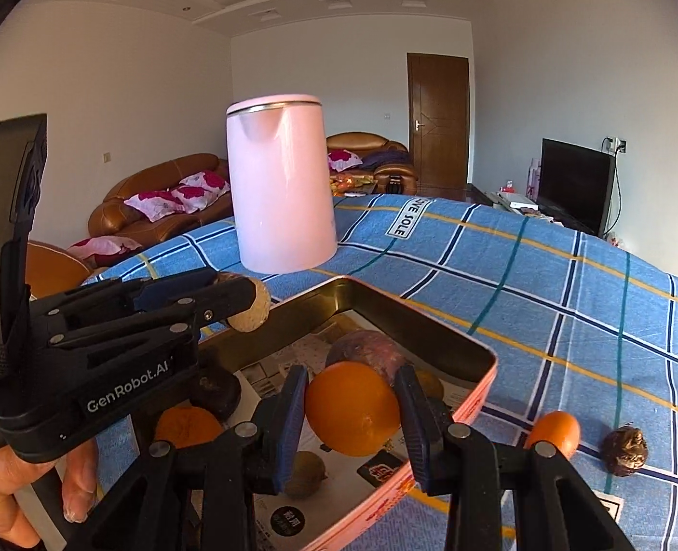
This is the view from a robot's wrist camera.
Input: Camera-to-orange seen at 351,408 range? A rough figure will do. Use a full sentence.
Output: The distance from the camera to the orange seen at 351,408 comes out to 10 centimeters.
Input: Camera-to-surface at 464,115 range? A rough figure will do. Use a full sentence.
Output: The distance from the camera to the surface at 464,115 comes out to 358 centimeters.
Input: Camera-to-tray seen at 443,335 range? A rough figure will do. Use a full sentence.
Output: The distance from the camera to the tray seen at 443,335 comes out to 19 centimeters.
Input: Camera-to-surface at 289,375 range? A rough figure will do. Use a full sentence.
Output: The distance from the camera to the surface at 289,375 comes out to 10 centimeters.
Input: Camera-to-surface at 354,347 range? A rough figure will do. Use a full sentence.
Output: The distance from the camera to the surface at 354,347 comes out to 17 centimeters.
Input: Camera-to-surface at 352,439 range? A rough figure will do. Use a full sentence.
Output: The distance from the camera to the surface at 352,439 comes out to 10 centimeters.
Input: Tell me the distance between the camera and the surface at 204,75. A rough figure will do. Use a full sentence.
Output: The scene depth at the surface at 204,75 is 308 centimeters.
